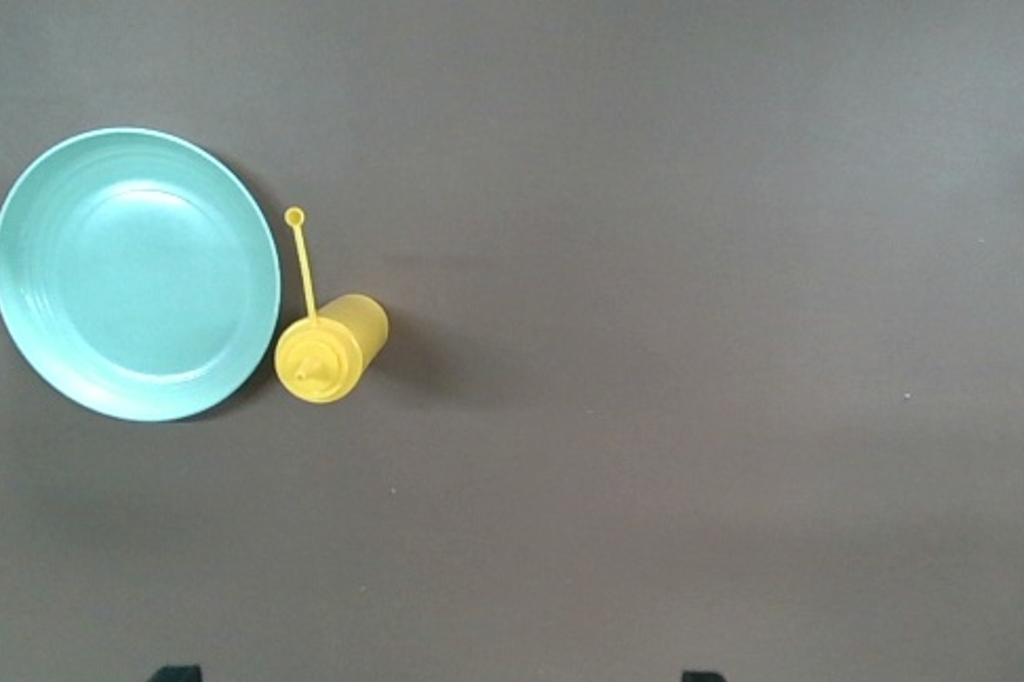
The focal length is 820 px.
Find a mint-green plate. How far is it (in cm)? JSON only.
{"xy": [133, 253], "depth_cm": 56.9}
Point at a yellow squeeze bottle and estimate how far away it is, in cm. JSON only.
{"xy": [325, 348], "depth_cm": 43.7}
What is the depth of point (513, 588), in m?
0.62
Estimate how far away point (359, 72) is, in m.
0.55
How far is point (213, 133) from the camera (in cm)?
55.8
